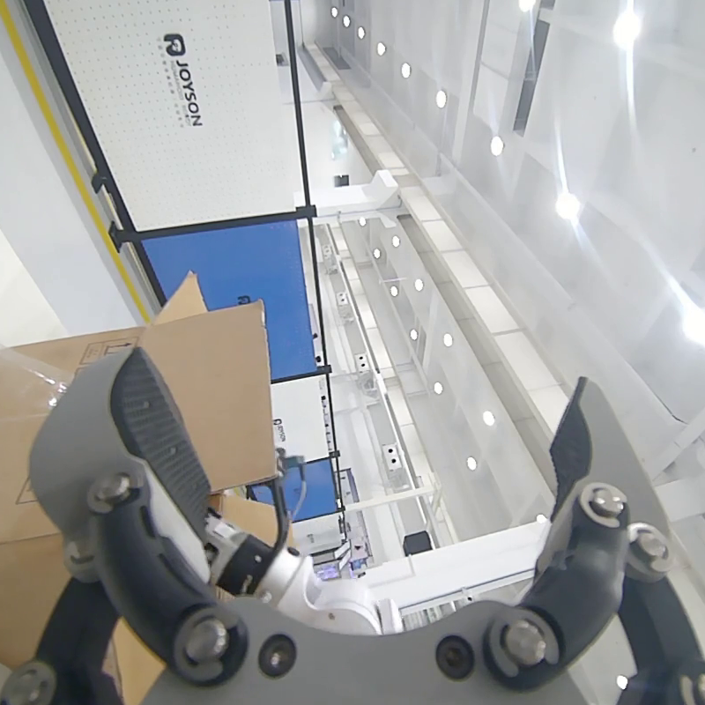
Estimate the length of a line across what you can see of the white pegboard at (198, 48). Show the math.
Actual size ≈ 93.0 cm
Opposite edges: (71, 69), (272, 37)
Size in pixels = √((272 - 71)² + (69 - 37)²) = 204 px
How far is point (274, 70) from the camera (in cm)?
205.2
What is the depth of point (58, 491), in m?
0.08
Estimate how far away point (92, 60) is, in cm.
181.6
